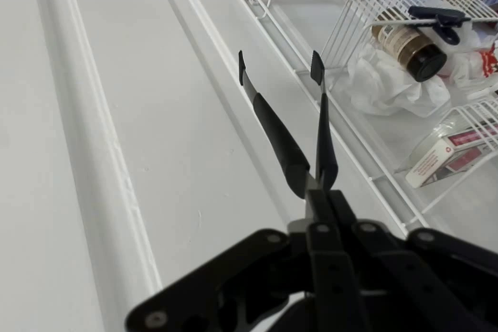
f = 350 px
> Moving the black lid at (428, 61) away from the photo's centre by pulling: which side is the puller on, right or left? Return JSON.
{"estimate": "right"}
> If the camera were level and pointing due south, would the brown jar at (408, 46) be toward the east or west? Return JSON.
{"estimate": "west"}
